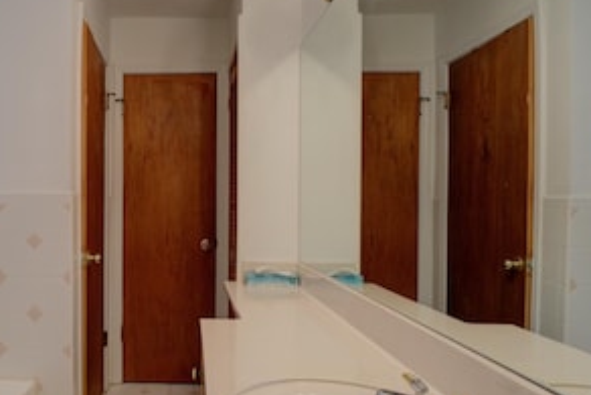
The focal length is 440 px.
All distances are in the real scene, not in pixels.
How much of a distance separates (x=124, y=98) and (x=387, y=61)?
66.5 inches

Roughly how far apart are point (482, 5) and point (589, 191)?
486 mm

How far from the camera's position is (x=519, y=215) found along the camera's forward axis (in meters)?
1.01

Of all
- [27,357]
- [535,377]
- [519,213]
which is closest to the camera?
[535,377]

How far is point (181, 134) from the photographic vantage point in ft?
8.43

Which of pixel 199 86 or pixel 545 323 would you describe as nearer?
pixel 545 323

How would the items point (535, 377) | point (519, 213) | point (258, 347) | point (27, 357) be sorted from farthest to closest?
point (27, 357) → point (258, 347) → point (519, 213) → point (535, 377)

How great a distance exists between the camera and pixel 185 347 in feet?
8.35

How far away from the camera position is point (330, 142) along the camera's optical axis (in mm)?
1713

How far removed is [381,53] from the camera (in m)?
1.40

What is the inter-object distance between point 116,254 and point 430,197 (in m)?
1.84

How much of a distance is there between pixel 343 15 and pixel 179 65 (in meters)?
1.31

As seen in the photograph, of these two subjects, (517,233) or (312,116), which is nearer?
(517,233)

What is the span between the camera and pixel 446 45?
4.01 feet

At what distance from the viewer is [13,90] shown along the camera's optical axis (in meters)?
1.52

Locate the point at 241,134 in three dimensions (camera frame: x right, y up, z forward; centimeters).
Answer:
(-28, 28, 198)

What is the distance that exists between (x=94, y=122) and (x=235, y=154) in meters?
0.71

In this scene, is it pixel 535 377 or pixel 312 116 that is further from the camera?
pixel 312 116

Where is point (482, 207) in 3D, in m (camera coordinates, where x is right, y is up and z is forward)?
(0.36, -0.02, 1.11)

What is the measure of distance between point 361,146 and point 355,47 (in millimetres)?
319

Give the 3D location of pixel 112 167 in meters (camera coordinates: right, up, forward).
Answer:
(-1.13, 0.19, 2.45)

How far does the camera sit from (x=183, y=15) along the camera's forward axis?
2.56 metres

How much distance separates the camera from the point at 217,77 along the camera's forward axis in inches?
105
